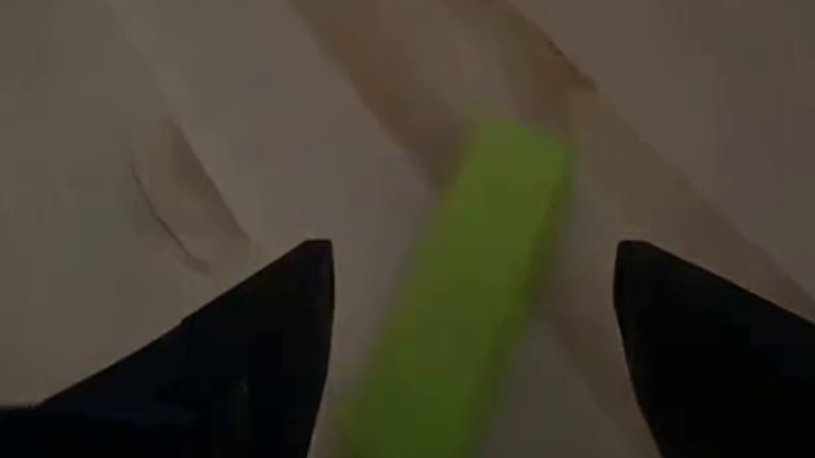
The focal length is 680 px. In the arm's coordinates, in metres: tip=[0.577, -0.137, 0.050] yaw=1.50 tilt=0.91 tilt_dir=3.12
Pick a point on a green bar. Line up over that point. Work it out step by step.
Green bar: at (467, 295)
Where the gripper would land: (482, 322)
Offset right in the image ≈ -0.002 m
Offset up in the image ≈ 0.005 m
Image right, in the arm's axes = (cos(yaw), sin(yaw)) = (cos(1.50), sin(1.50)) = (0.071, 0.997)
Image up, in the arm's axes = (-sin(yaw), cos(yaw)) = (-0.997, 0.071)
Move = offset right × image right + offset up × image up = -0.002 × (0.071, 0.997) + 0.005 × (-0.997, 0.071) = (-0.005, -0.002) m
Goal = tip + move = (0.577, -0.137) + (-0.005, -0.002) = (0.572, -0.139) m
Distance to move = √((-0.005)² + (-0.002)²) = 0.005 m
Lined up to begin with (within 0.02 m)? 0.005 < 0.02, so yes
